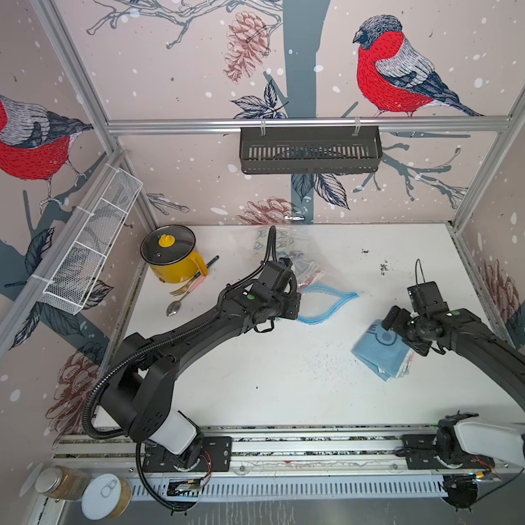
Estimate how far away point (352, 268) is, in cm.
110.8
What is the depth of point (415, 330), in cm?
73.3
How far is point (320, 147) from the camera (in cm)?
107.4
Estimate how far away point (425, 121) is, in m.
0.925
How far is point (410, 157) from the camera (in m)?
1.057
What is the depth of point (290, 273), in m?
0.690
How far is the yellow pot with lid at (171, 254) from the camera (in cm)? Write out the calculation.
Endpoints: (161, 225), (181, 283)
True size ≈ 20.3 cm
Size in the image = √((181 - 161)² + (283 - 225)²) = 61 px
Focal length ≈ 320 px
Distance from the camera = focal length × true size / size in the image = 320 × 20.3 / 61 = 106.5 cm
